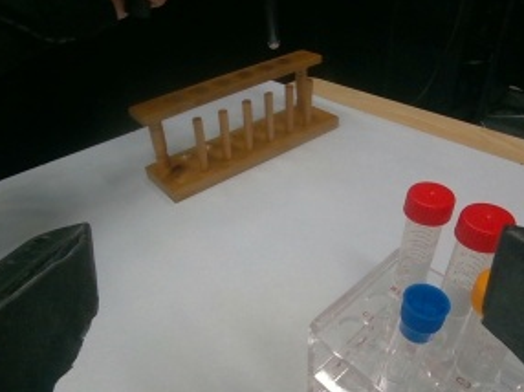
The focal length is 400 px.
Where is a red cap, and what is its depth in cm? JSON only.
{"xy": [427, 207], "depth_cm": 17.6}
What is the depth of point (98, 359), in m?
0.27
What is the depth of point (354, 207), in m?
0.38
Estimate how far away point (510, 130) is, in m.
1.66
